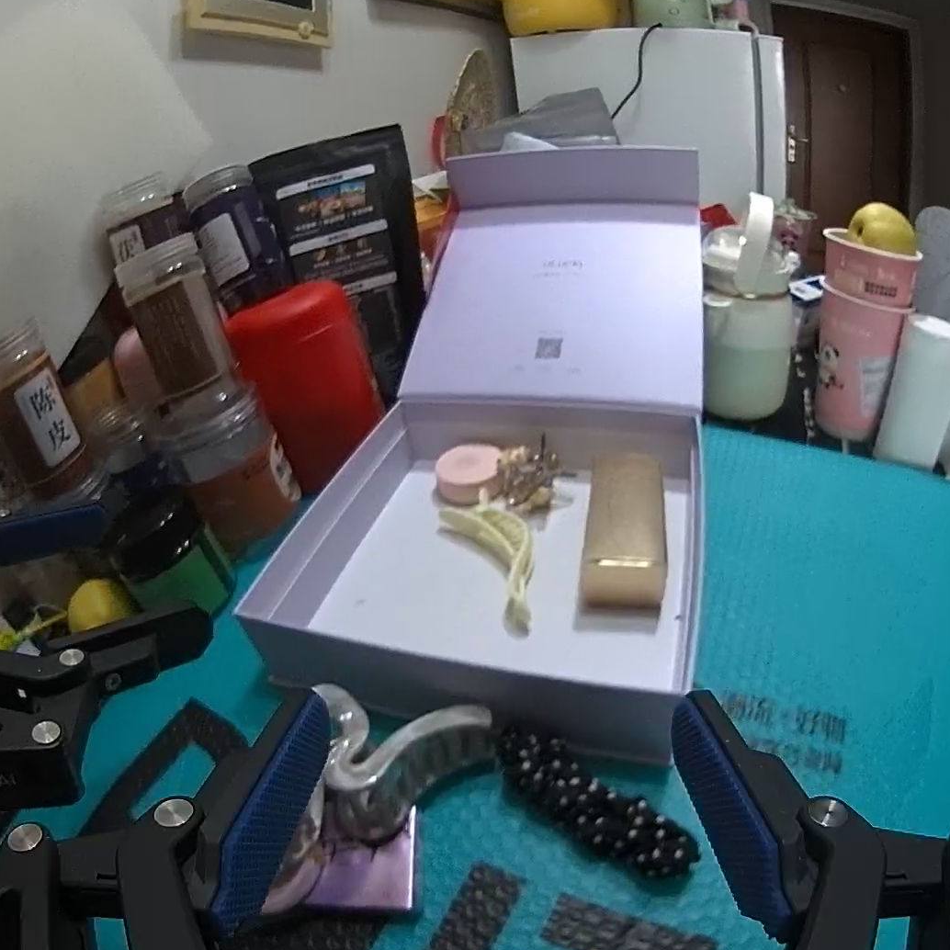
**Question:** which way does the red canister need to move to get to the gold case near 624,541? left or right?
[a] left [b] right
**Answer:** [b]

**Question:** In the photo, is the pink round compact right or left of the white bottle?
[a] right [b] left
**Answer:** [b]

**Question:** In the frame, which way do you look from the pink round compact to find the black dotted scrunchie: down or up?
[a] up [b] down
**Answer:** [b]

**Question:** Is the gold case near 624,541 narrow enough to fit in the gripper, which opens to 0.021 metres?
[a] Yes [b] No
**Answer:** [b]

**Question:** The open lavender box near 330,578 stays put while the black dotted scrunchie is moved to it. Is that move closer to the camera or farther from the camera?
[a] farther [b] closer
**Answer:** [a]

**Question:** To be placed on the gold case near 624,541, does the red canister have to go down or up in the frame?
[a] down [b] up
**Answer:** [a]

